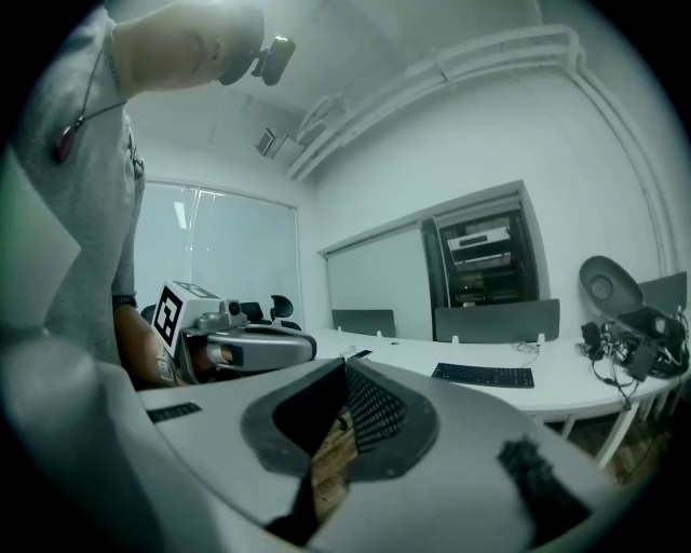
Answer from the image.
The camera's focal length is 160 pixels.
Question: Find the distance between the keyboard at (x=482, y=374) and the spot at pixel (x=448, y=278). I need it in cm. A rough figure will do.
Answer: approx 84 cm

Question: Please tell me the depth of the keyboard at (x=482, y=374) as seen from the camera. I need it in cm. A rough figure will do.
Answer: Depth: 52 cm.

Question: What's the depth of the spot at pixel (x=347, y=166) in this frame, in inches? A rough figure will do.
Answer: Somewhere near 69 in.

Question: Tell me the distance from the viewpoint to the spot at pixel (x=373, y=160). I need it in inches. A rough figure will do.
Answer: About 59 in from the camera.

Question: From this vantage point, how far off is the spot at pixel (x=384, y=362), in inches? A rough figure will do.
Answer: 35 in.

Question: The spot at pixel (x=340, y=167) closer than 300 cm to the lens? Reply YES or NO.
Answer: YES

